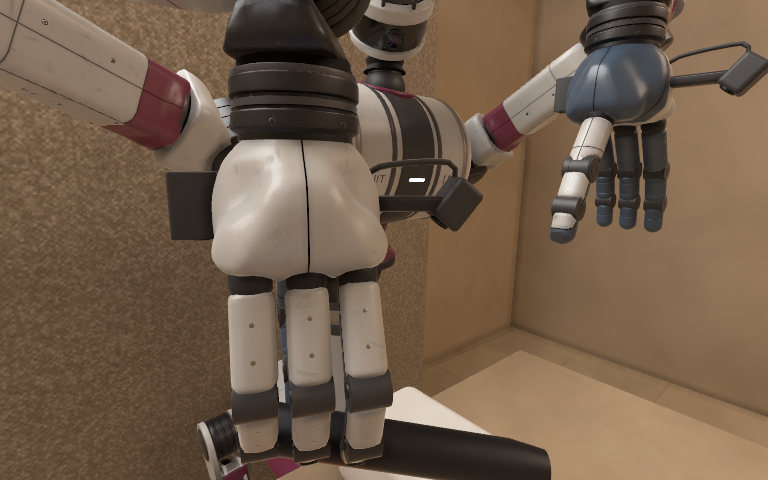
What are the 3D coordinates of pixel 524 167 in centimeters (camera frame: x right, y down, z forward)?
(93.1, -48.0, 254.2)

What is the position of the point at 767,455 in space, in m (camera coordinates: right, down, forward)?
(0.494, 0.278, 0.494)

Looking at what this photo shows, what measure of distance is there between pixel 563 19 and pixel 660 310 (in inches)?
68.48

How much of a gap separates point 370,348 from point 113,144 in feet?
2.913

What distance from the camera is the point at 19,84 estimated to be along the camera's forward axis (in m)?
0.319

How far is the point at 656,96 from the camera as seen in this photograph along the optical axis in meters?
0.305

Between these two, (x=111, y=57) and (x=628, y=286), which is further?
(x=628, y=286)

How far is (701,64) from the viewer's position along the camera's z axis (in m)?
1.814

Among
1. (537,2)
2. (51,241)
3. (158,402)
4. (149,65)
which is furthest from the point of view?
(537,2)

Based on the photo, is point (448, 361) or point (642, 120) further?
point (448, 361)

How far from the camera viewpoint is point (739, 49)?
67.37 inches

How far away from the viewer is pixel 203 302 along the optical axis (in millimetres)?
971

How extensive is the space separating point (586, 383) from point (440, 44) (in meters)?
1.721

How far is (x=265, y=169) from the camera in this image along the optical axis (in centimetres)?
15.6

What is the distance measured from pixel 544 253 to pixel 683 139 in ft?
3.097

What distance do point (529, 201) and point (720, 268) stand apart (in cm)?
103.2

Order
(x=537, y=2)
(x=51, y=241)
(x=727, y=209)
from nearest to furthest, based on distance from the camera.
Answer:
(x=51, y=241)
(x=727, y=209)
(x=537, y=2)

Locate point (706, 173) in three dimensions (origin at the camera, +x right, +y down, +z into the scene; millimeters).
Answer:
(1546, -319, 1839)

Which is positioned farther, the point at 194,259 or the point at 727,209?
the point at 727,209

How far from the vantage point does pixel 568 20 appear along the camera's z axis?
2244 millimetres

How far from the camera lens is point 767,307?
172.4cm

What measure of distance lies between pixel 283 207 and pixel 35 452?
1046 mm

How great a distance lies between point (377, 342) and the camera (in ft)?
0.532
